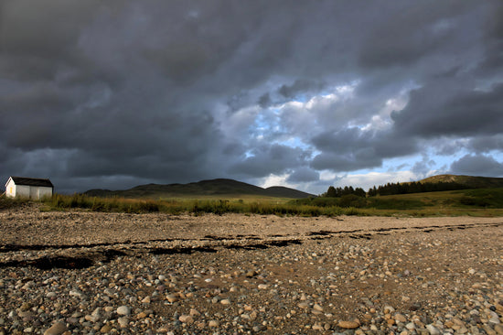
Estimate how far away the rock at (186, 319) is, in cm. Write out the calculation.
Edge pixels: (178, 318), (193, 319)
Physical span ≈ 22.5 cm
Apparent span = √((193 - 178)² + (319 - 318)²) = 15 px
Focal length ≈ 300 px
Distance = focal length × physical span / apparent span = 300 × 22.5 / 15 = 450.0 cm
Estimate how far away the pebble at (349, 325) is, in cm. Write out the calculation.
Edge pixels: (337, 324), (359, 325)
Physical span ≈ 33.4 cm
Apparent span = √((359 - 337)² + (325 - 324)²) = 22 px
Distance = focal length × physical span / apparent span = 300 × 33.4 / 22 = 455.5 cm
